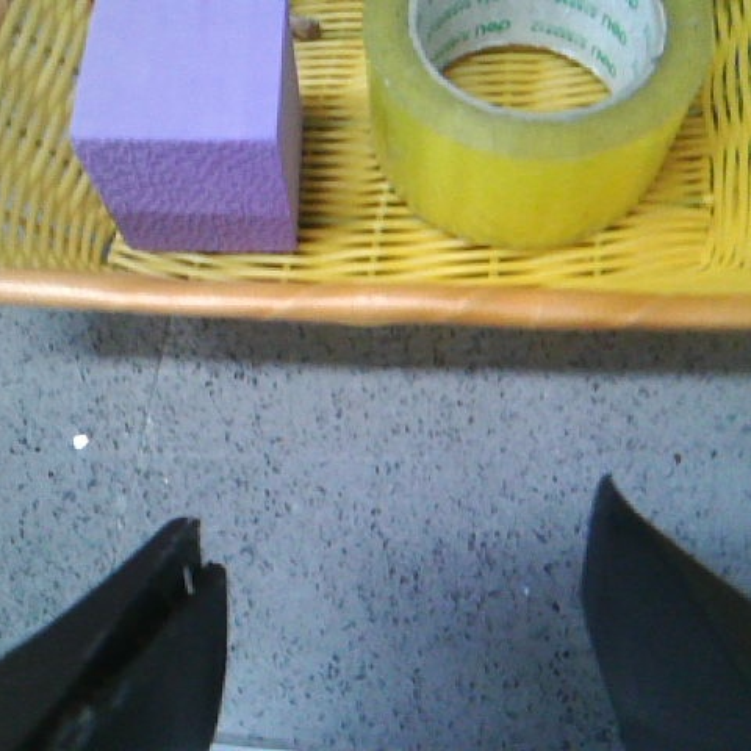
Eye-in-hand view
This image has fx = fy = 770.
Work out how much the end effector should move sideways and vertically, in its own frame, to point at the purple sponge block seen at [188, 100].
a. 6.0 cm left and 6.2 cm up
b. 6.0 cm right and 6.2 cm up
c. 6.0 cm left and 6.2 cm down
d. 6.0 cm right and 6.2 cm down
a
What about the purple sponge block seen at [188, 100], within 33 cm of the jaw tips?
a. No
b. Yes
b
